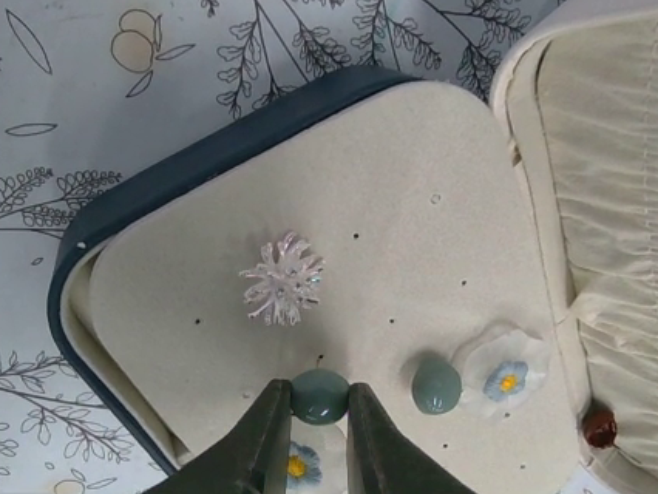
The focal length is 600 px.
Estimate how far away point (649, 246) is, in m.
0.137
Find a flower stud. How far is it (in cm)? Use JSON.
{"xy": [504, 366], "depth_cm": 16.1}
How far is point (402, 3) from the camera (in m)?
0.148
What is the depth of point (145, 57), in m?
0.137
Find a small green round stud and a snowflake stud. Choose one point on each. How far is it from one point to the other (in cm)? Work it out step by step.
Small green round stud: at (320, 392), depth ≈ 13.9 cm
Snowflake stud: at (280, 283), depth ≈ 13.4 cm
Difference across the image ≈ 2.7 cm
Depth difference = 13.9 − 13.4 = 0.5 cm
Straight-line distance = √(difference across the image² + depth difference²) = √(2.7² + 0.5²) = 2.7 cm
